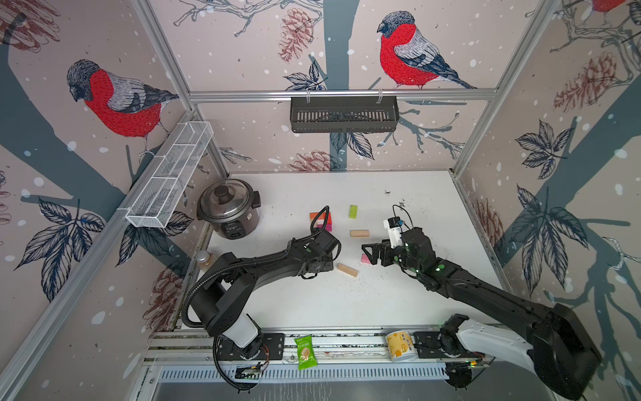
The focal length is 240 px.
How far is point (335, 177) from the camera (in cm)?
127.2
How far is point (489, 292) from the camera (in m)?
0.515
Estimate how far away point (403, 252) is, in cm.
71.1
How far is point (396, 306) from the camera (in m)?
0.839
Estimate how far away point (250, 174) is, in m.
1.243
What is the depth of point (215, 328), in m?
0.434
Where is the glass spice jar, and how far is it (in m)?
(202, 256), 0.840 m
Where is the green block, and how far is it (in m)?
(353, 209), 1.090 m
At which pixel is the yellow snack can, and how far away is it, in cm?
(402, 346), 68.7 cm
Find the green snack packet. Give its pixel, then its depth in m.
(304, 344), 0.739 m
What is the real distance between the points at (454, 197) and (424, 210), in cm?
18.6
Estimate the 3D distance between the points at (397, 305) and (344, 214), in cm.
40.8
